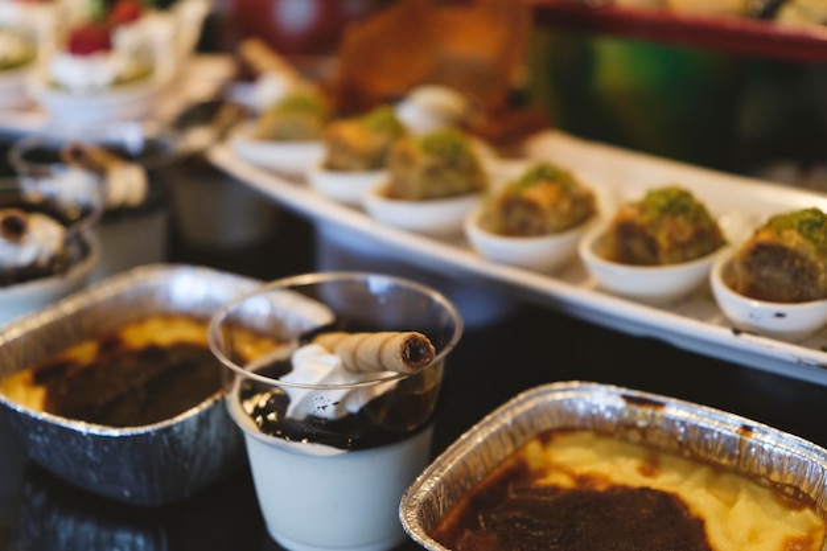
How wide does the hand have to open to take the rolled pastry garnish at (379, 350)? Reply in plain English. It's about 13 mm across.
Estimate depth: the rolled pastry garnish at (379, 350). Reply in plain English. 513 mm or so.
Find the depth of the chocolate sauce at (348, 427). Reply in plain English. That's 513 mm.
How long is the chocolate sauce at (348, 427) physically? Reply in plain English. Maybe 66 mm.
